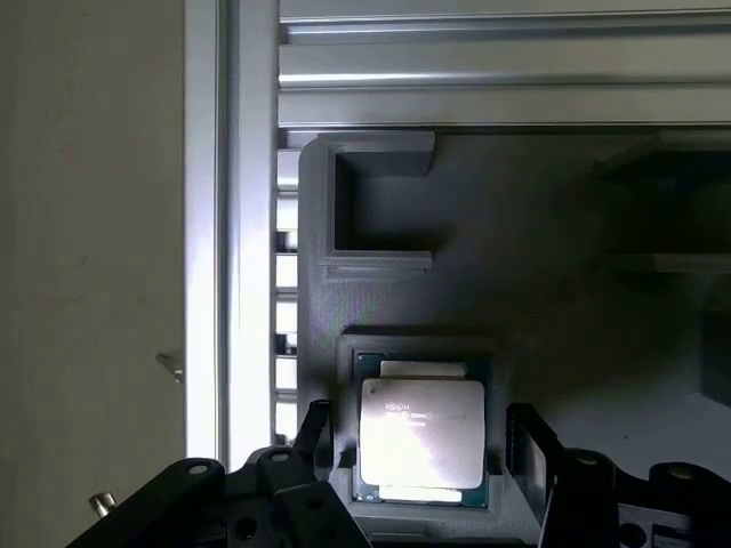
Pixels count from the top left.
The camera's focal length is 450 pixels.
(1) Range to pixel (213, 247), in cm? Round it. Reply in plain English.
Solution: The camera sees pixel (213, 247) at a depth of 17 cm.
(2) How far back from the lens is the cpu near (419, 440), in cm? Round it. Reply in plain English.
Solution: The camera is separated from the cpu near (419, 440) by 15 cm.
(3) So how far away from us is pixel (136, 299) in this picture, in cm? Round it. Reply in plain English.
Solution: The distance from the camera to pixel (136, 299) is 106 cm.
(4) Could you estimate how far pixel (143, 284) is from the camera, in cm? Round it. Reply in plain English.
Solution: The camera is separated from pixel (143, 284) by 105 cm.
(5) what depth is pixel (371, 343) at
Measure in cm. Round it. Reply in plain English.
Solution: Relative to the camera, pixel (371, 343) sits at a depth of 15 cm.
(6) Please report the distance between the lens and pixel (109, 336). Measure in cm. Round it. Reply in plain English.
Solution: From the viewpoint of this photo, pixel (109, 336) is 106 cm away.
